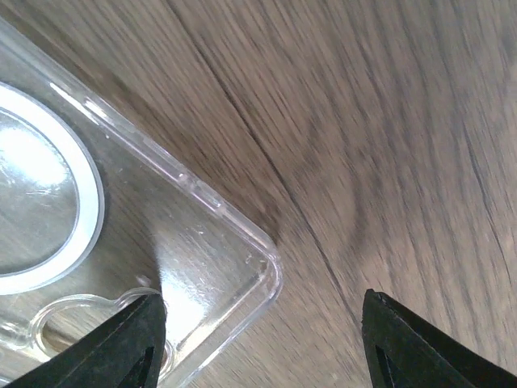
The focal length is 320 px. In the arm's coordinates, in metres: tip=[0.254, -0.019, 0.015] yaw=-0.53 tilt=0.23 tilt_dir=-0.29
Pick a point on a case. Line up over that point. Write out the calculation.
Case: pixel (108, 222)
Where the gripper would land: (256, 290)
Error right in the image ~ -0.041 m
Error up in the image ~ 0.030 m
Image right, in the arm's axes = (cos(yaw), sin(yaw)) = (cos(-0.53), sin(-0.53)) = (0.863, -0.506)
Image up, in the arm's axes = (-sin(yaw), cos(yaw)) = (0.506, 0.863)
Move = error right * image right + error up * image up = -0.041 * (0.863, -0.506) + 0.030 * (0.506, 0.863) = (-0.020, 0.047) m
Target = tip + move = (0.254, -0.019) + (-0.020, 0.047) = (0.234, 0.028) m
Length of the move = sqrt((-0.020)**2 + 0.047**2) = 0.051 m
Lined up already (within 0.02 m)? 0.051 >= 0.02, so no
